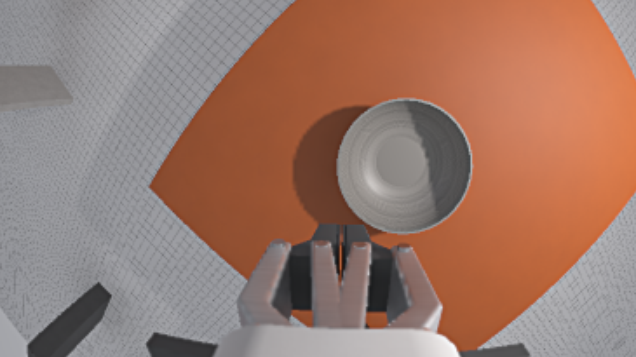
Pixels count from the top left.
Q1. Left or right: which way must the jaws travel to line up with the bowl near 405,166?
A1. right

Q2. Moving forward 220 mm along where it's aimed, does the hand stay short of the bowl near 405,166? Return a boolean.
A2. true

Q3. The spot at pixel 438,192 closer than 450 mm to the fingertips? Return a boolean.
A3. true

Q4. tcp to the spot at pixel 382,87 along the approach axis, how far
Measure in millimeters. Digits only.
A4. 320

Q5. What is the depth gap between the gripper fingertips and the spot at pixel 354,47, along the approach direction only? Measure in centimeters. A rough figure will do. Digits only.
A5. 32

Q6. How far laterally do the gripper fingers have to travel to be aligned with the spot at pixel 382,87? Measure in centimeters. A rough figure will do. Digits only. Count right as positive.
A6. 6

